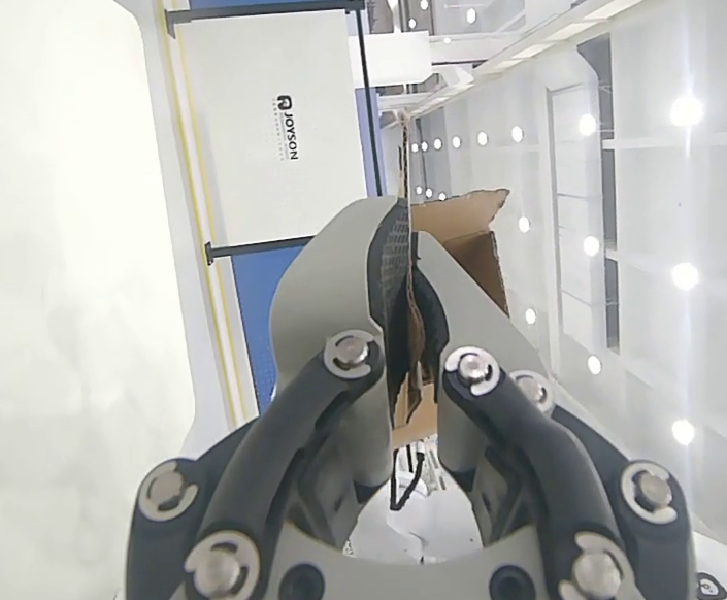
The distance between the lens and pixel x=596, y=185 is 218.2 in.
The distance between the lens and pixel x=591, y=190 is 221.3 in.
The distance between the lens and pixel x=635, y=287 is 204.6 in.
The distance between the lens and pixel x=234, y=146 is 119.6 in.
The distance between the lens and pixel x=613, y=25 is 185.5 in.
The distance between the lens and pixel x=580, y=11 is 175.0 in.
